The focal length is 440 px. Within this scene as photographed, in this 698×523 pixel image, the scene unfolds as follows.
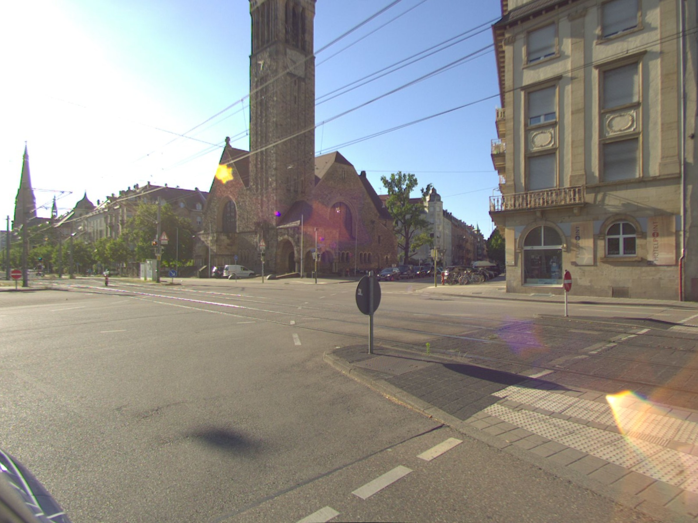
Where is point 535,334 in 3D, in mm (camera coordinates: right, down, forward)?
(4194, 1602, 9614)

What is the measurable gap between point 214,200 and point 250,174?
1156 centimetres

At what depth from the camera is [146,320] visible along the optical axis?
12.7 metres

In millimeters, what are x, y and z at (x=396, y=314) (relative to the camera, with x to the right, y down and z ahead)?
(1578, 1691, 14378)

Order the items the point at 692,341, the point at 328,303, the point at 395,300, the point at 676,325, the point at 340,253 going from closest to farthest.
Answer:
1. the point at 692,341
2. the point at 676,325
3. the point at 328,303
4. the point at 395,300
5. the point at 340,253

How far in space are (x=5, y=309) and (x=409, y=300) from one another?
1676 cm

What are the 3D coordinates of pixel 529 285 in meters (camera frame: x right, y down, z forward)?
(10.33, 1.33, 24.49)

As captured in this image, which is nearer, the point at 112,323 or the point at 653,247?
the point at 112,323

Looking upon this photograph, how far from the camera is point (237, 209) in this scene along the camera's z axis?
6880 cm

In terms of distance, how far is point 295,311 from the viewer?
14.6m

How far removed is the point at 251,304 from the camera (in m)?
17.5

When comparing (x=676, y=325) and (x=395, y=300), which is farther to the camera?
(x=395, y=300)

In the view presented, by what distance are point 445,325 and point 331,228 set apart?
51.0 m

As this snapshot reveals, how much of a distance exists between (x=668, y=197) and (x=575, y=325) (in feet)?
42.6

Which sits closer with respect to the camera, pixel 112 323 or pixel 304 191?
pixel 112 323

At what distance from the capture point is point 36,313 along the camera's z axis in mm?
14801

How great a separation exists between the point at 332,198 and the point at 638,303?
55426 mm

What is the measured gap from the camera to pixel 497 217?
2540cm

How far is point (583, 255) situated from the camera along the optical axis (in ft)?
72.5

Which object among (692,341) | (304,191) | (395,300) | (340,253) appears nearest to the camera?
(692,341)

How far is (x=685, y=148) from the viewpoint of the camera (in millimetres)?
18968

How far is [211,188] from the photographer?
7489cm

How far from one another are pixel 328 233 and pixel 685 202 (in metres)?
45.7
